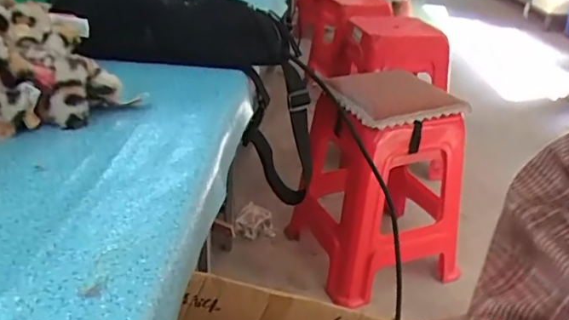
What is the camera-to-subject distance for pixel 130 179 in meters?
0.37

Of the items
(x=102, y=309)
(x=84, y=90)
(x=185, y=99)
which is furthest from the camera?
(x=185, y=99)

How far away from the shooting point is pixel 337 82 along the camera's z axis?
4.371 feet

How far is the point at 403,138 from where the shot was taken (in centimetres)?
125.4

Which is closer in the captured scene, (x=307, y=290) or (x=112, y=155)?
(x=112, y=155)

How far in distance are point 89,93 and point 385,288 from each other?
1.05 m

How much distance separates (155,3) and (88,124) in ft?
0.80

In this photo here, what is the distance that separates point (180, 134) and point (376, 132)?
2.739ft

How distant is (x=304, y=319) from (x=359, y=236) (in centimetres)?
41.4

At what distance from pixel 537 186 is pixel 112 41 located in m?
0.57

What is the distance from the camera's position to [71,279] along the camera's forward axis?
0.888 feet

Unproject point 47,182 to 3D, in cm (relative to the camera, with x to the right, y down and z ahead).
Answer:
(-15.9, 1.5, 36.4)

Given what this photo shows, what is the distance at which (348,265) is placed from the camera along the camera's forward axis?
1.36m

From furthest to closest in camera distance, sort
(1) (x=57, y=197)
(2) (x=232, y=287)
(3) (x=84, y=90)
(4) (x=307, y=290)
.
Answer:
(4) (x=307, y=290) → (2) (x=232, y=287) → (3) (x=84, y=90) → (1) (x=57, y=197)

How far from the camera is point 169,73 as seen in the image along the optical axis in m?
0.57

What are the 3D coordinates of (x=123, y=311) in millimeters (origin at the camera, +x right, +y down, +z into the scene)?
(-77, 72, 259)

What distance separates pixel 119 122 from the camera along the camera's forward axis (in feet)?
1.51

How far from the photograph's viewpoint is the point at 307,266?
149.6 centimetres

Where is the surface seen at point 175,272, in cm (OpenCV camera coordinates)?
(-6.0, 6.2, 30.0)

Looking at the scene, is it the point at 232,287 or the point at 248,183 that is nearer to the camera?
the point at 232,287

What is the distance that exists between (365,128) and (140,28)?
63.5 centimetres

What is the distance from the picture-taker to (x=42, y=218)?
1.068 feet
